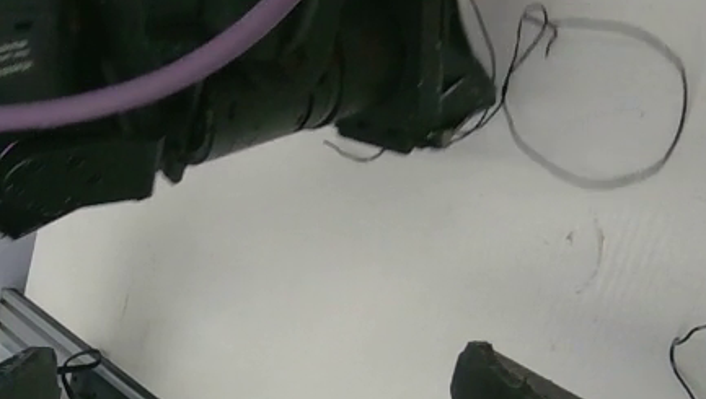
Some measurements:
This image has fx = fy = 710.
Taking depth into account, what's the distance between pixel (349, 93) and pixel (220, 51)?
Approx. 9.9 centimetres

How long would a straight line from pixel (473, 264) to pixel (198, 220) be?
Approx. 26.7 centimetres

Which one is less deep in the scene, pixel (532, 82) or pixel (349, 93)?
Pixel (349, 93)

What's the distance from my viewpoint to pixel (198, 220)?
Approx. 59.9 centimetres

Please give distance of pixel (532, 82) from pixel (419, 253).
Approx. 12.0 centimetres

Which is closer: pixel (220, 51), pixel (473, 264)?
Pixel (220, 51)

